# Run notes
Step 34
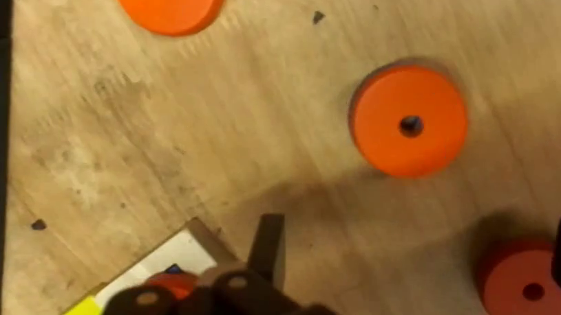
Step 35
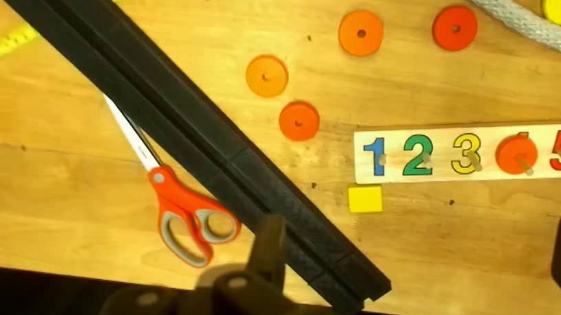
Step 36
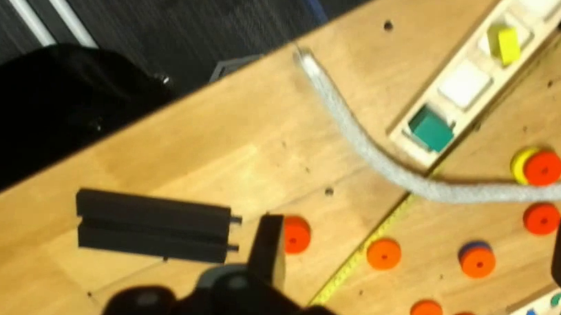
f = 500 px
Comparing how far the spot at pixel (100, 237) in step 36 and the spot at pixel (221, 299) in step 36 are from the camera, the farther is the spot at pixel (100, 237) in step 36.
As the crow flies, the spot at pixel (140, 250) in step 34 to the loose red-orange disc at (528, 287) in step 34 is 152 mm.
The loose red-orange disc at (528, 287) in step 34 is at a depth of 179 mm.
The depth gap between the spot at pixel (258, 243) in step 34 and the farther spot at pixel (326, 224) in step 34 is 56 mm.
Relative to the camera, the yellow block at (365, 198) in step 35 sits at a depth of 487 mm.
